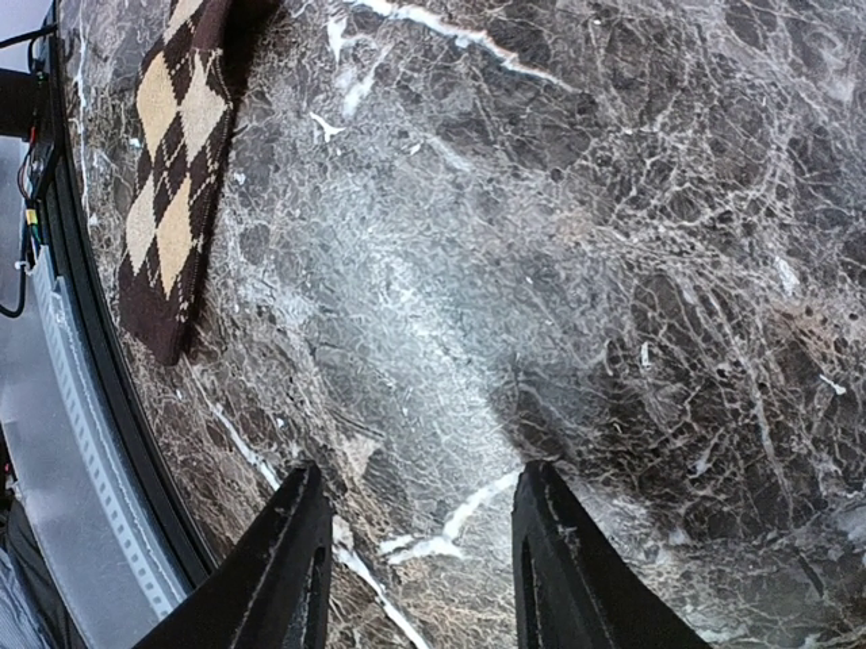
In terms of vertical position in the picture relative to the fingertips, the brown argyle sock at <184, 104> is further up.
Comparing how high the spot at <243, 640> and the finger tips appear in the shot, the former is lower.
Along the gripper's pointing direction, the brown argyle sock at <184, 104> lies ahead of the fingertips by 15.1 centimeters.
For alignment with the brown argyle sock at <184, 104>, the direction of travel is left.
